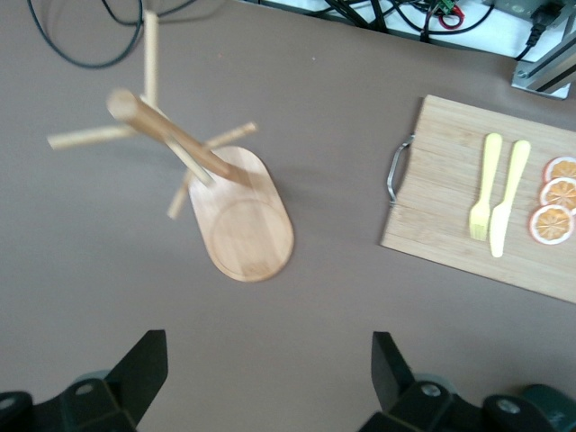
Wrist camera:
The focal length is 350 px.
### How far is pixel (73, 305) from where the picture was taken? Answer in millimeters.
Pixel (73, 305) sits about 578 mm away.

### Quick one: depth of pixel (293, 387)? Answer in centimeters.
Close to 53.9 cm.

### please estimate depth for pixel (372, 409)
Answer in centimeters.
Approximately 52.7 cm.

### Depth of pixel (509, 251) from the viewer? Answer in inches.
It's 19.9 in away.

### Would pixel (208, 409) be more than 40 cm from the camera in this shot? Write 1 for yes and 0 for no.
1

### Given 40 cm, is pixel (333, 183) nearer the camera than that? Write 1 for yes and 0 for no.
0

